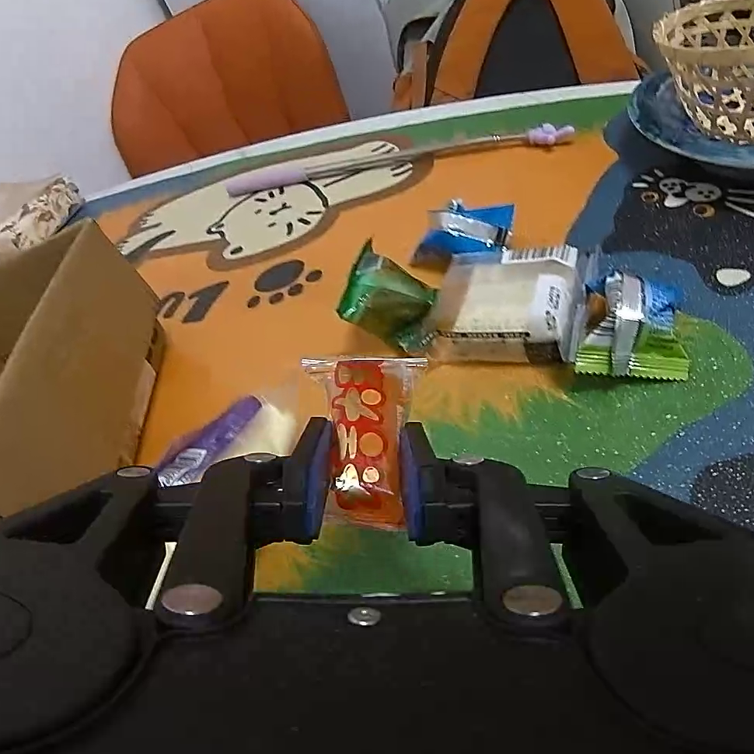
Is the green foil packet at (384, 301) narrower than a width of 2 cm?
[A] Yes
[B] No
B
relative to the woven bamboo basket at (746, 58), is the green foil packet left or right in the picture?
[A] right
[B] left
B
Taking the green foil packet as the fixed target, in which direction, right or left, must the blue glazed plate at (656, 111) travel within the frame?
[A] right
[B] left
B
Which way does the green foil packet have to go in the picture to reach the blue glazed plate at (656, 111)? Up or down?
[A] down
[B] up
B
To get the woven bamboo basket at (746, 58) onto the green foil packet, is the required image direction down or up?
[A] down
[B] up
A
